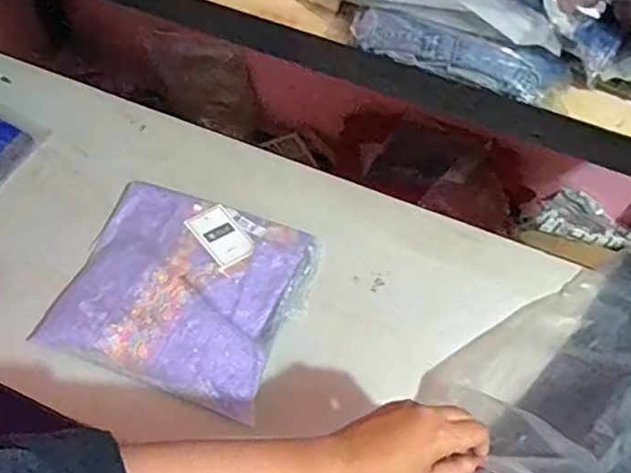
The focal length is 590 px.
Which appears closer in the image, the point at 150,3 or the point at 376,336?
the point at 376,336

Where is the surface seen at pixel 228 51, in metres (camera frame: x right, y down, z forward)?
(-0.210, -0.430, 1.414)

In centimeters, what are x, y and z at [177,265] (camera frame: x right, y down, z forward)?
(-17.1, 3.7, 71.2)

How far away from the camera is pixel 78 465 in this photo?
1.160 ft

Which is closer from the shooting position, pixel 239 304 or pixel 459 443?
pixel 459 443

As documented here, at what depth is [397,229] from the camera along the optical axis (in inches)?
31.56

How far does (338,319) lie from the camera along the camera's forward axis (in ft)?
2.41

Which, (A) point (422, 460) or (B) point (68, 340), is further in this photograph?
(B) point (68, 340)

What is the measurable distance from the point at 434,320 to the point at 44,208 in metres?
0.55

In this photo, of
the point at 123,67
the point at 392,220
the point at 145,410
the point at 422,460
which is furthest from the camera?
the point at 123,67

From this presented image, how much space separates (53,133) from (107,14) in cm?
55.9

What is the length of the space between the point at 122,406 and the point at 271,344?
0.18 metres

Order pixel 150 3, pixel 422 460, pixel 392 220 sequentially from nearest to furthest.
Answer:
1. pixel 422 460
2. pixel 392 220
3. pixel 150 3

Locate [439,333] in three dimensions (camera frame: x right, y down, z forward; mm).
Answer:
(151, 123, 733)

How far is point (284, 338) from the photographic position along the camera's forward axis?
2.315ft

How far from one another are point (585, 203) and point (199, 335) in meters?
0.96

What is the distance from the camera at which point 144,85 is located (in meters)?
1.42

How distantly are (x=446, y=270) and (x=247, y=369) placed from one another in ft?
0.97

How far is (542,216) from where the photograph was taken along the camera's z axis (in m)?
1.28

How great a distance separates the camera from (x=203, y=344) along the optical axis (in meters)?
0.66

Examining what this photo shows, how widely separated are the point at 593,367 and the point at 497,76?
1.074ft

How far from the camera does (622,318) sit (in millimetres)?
720

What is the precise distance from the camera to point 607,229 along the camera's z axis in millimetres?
1255
